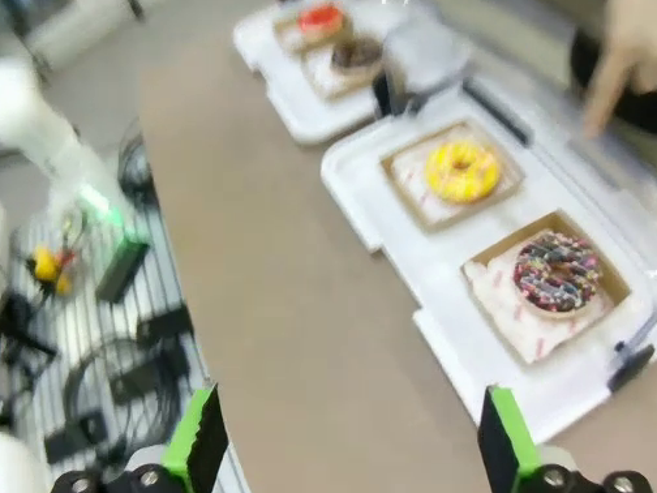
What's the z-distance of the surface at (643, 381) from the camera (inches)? 15.6 inches
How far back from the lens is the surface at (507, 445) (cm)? 10.5 centimetres
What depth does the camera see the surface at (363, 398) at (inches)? 18.7 inches
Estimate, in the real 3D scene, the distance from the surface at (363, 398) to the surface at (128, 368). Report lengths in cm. 45.3 centimetres
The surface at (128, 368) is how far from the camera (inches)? 28.7 inches
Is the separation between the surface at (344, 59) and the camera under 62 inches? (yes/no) yes
